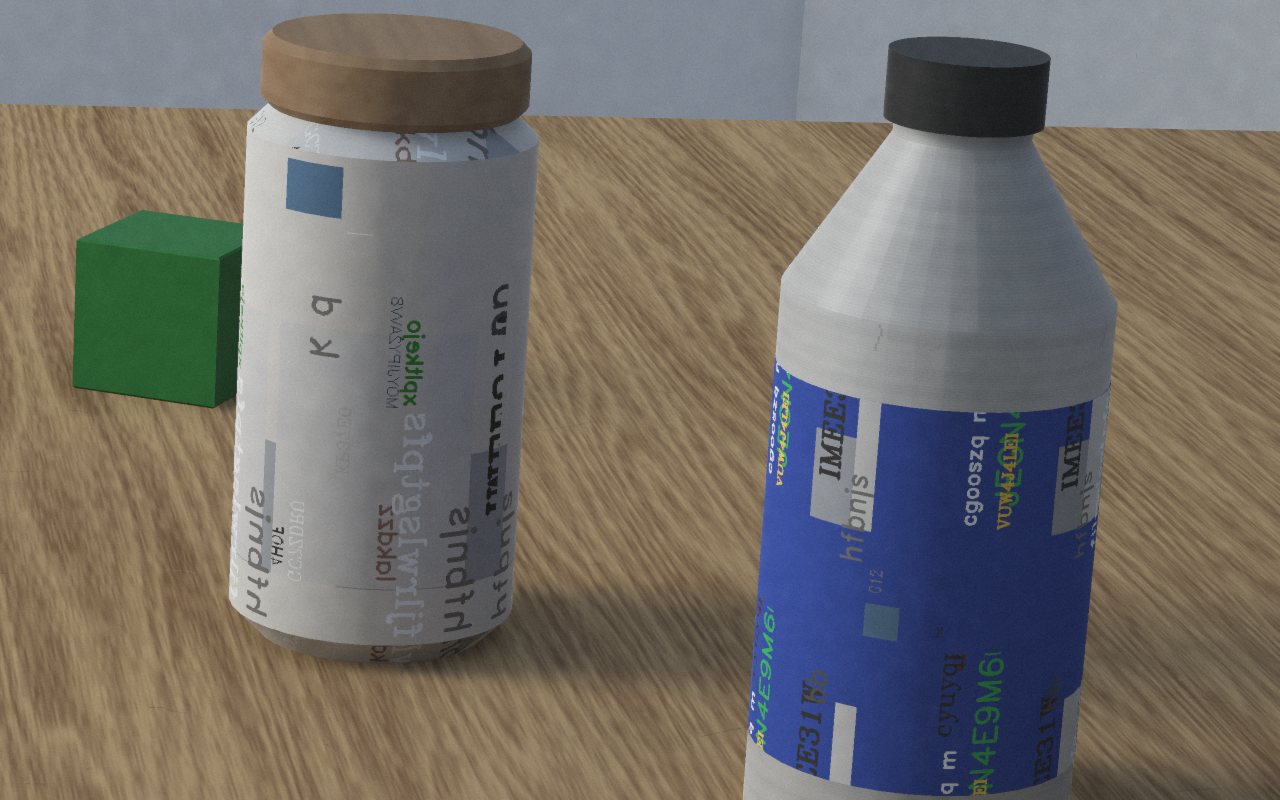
Give the depth of the block at 159,308 relative to the camera. Use a full sentence.
Judging by eye, the block at 159,308 is 41.0 inches from the camera.
From this vantage point, how far off is the jar at 383,336? Use a full sentence.
From where the picture was taken, the jar at 383,336 is about 32.9 inches away.
Which of these two is further from the camera: the spot at pixel 835,169, the bottle at 934,459? Use a full sentence.
Of the spot at pixel 835,169 and the bottle at 934,459, the one sitting further away is the spot at pixel 835,169.
How much distance separates the camera from the spot at pixel 147,21? Use a full sentence.
Measured from the camera, the spot at pixel 147,21 is 156.3 inches away.
I need to know if the spot at pixel 250,72 is closer than 82 inches to the camera. (yes/no)
no
So how far away from us is the spot at pixel 259,445 in this picture? Use a full sentence.
The z-distance from the camera to the spot at pixel 259,445 is 33.6 inches.
